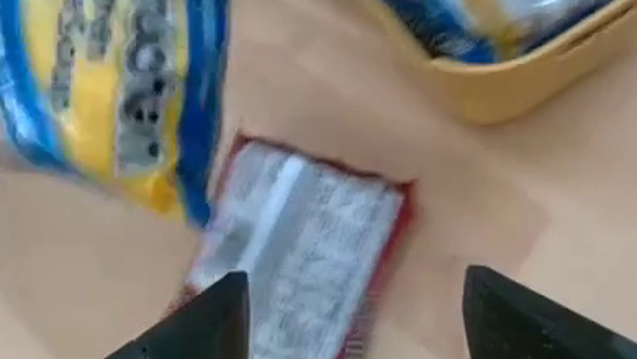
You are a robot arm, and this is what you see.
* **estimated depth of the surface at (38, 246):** 357 millimeters
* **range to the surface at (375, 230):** 267 millimeters
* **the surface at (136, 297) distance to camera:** 322 millimeters
